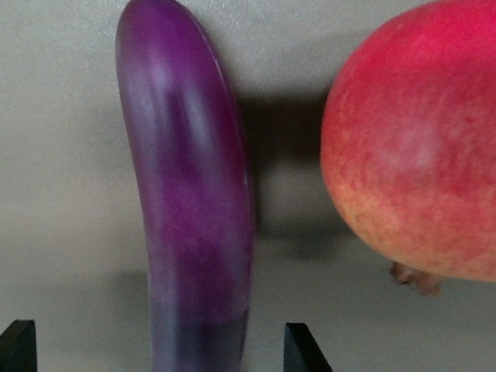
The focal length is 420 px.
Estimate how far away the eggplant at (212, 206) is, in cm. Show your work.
Physical span ~ 3.9 cm
Edges: (142, 213), (253, 203)
Span in the image = sqrt((253 - 142)**2 + (213 - 203)**2) = 111 px
Distance = focal length * physical span / span in the image = 420 * 3.9 / 111 = 14.8 cm
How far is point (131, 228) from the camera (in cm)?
18.3
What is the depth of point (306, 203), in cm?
16.7
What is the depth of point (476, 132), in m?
0.090
